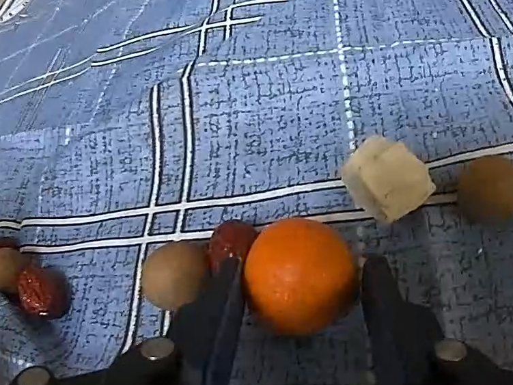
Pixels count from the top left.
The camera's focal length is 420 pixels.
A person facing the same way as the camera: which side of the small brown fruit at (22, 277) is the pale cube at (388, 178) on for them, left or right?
right

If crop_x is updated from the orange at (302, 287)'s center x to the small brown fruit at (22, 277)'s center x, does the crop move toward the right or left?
left

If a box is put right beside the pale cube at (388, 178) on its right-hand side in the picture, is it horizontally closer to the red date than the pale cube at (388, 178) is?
no

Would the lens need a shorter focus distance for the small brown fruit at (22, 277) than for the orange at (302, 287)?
no

